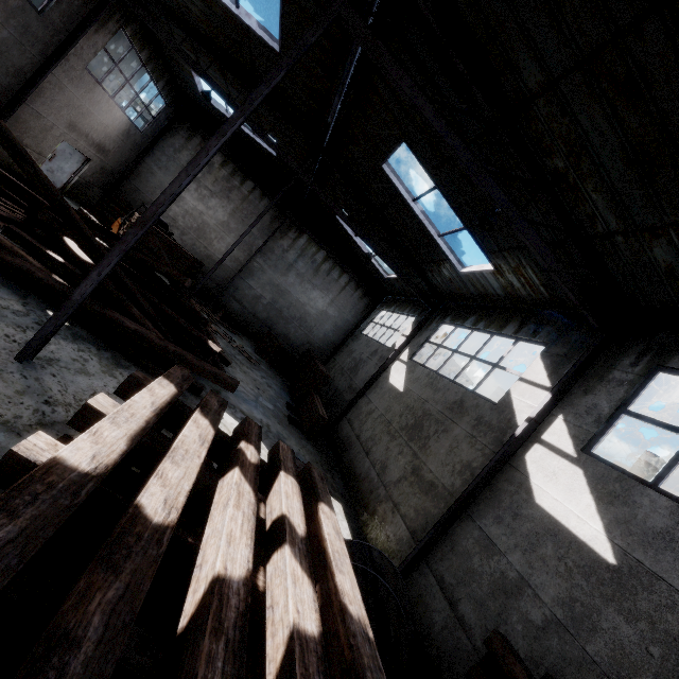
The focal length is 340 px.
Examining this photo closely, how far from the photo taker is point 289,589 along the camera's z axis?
6.92 ft

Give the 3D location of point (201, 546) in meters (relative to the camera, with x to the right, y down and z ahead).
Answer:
(-0.88, 1.33, 2.17)

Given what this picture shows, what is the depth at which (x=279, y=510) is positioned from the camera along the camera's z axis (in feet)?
9.45

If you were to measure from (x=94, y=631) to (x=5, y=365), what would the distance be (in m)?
5.38

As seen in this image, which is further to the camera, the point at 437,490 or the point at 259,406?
the point at 259,406

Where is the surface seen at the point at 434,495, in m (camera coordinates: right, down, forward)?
(2.24, 3.69, 8.02)

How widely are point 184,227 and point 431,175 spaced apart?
1598 centimetres

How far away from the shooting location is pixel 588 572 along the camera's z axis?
16.1 ft

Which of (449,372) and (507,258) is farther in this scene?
(449,372)

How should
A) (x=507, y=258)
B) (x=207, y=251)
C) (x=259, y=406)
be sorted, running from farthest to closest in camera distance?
(x=207, y=251), (x=259, y=406), (x=507, y=258)

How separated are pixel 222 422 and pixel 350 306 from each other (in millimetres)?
15175

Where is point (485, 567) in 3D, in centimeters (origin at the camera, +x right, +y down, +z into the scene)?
(259, 405, 604)

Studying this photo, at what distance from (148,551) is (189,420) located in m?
1.46

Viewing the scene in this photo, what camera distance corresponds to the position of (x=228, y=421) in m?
8.75

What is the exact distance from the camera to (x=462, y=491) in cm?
750

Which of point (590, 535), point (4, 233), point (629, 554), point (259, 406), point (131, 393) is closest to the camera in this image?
point (131, 393)

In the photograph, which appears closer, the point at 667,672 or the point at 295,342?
the point at 667,672

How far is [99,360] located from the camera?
22.1 feet

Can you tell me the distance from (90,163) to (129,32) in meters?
6.13

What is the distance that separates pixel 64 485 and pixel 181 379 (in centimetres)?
197

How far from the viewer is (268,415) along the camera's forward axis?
37.8 feet

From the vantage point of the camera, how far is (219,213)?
20141 millimetres

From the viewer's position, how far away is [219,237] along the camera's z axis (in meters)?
20.3
